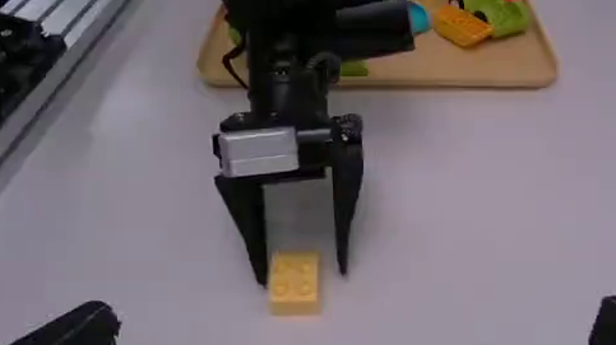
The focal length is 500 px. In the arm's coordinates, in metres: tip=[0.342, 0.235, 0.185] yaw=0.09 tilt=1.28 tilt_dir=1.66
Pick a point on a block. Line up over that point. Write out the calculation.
Block: pixel (293, 273)
Spot straight below the gripper: below the picture
Gap right in the picture ≈ -0.041 m
Gap up in the picture ≈ 0.143 m
Picture right, in the arm's axes = (cos(yaw), sin(yaw)) = (cos(0.09), sin(0.09)) = (0.996, 0.090)
Picture up, in the arm's axes = (-sin(yaw), cos(yaw)) = (-0.090, 0.996)
Move = gap right × picture right + gap up × picture up = -0.041 × (0.996, 0.090) + 0.143 × (-0.090, 0.996) = (-0.054, 0.139) m
New position = tip + move = (0.342, 0.235) + (-0.054, 0.139) = (0.288, 0.374) m
Distance to move = √((-0.054)² + 0.139²) = 0.149 m
Lined up to begin with (within 0.02 m)? 0.149 ≥ 0.02, so no
